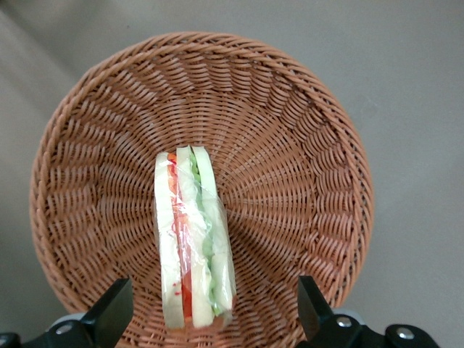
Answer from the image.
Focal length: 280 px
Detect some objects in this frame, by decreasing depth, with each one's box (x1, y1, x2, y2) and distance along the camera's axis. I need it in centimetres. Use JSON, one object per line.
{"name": "brown wicker basket", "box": [30, 33, 373, 347], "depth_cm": 27.4}
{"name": "wrapped sandwich", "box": [154, 146, 236, 330], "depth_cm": 18.6}

